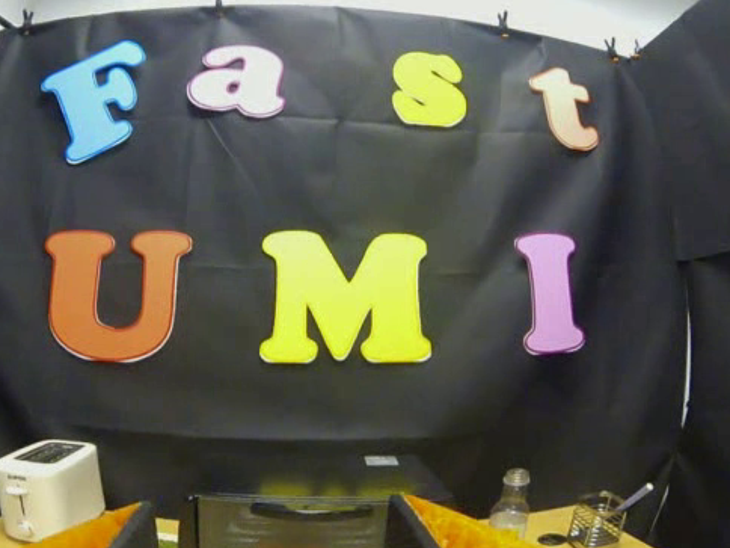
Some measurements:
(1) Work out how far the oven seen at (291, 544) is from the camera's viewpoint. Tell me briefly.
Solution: It's about 49.4cm away.
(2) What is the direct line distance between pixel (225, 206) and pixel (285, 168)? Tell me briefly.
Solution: They're about 15.1cm apart.
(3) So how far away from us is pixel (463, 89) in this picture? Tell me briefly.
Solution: Around 108.9cm.
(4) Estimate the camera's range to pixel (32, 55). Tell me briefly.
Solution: It's roughly 82.8cm from the lens.
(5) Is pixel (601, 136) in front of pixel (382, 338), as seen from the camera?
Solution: nope
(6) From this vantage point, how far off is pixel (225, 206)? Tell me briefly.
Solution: Its depth is about 90.4cm.
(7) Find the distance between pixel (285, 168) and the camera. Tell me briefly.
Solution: Depth: 94.3cm.
